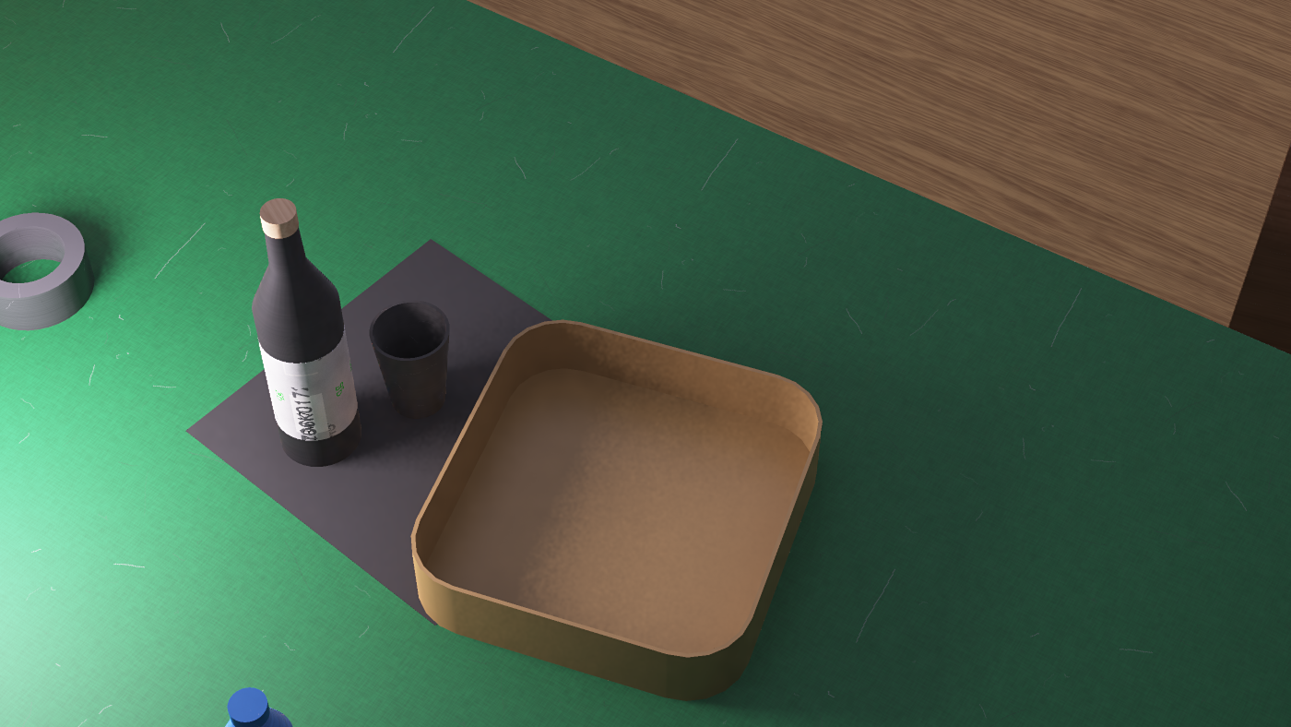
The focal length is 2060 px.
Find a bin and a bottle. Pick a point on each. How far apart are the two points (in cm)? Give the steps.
Bin: pixel (619, 508), depth ≈ 187.6 cm
Bottle: pixel (303, 347), depth ≈ 177.9 cm
Offset in the image plane ≈ 30.8 cm
Depth offset = 187.6 - 177.9 = 9.7 cm
Straight-line distance = √(offset in the image plane² + depth offset²) = √(30.8² + 9.7²) = 32.3 cm
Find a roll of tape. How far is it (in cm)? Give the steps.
Location: (48, 291)
Edge pixels: (47, 214), (47, 327)
Size in the image = 327 - 214 = 113 px
True size ≈ 11.8 cm
Depth = focal length × true size / size in the image = 2060 × 11.8 / 113 = 215.1 cm
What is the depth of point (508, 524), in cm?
186.5
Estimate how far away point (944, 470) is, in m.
1.910
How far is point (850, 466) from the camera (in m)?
1.912
